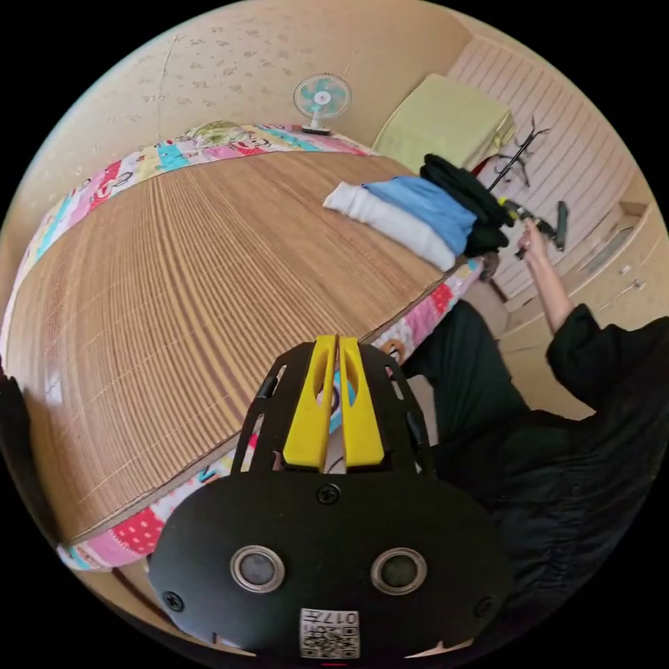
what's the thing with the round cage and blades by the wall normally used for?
blowing air to cool people

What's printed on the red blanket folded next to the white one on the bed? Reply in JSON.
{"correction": "the folded item next to the white one is blue, not red, and no print is visible on it"}

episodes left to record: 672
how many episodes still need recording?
672 episodes

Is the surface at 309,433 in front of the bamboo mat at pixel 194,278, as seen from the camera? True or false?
true

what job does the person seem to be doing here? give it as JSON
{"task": "folding and stacking clothes on the bed using hand-held grippers"}

